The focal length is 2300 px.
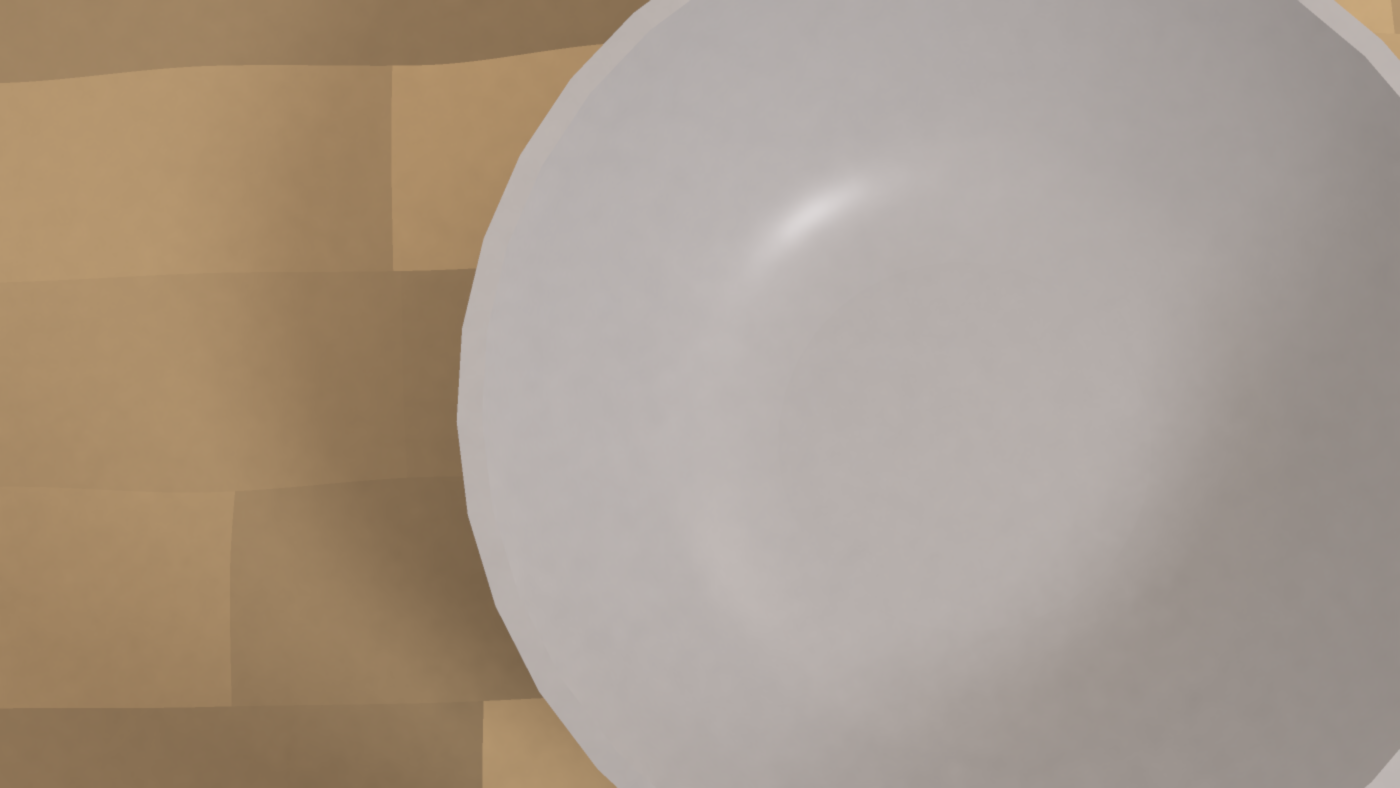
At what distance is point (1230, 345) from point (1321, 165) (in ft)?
0.094

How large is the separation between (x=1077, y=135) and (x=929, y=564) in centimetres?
6.2

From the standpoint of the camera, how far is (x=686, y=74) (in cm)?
29.5

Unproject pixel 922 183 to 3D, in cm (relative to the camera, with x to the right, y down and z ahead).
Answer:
(3.1, -2.9, 31.8)

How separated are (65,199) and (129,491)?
0.043 metres

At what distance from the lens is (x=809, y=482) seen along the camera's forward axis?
313 millimetres

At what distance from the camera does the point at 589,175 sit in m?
0.292

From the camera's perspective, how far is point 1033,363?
316 mm

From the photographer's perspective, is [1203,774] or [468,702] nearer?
[1203,774]

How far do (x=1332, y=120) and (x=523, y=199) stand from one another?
103 millimetres

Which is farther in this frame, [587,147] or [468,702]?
[468,702]

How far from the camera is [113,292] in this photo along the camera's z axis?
1.058 ft

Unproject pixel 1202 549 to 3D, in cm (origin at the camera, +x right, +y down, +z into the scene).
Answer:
(6.8, 2.1, 31.1)

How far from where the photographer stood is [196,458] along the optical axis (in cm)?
31.8

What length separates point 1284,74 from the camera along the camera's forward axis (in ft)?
0.964

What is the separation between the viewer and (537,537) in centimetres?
28.5

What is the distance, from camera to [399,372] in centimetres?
32.0

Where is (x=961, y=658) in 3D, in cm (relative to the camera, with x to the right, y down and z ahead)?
(3.5, 3.5, 30.9)

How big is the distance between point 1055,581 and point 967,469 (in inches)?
0.75
